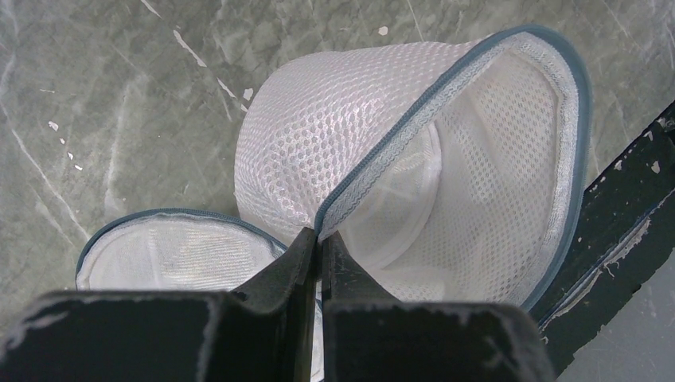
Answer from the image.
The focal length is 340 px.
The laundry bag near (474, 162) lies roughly 10.8 centimeters from the fingertips.
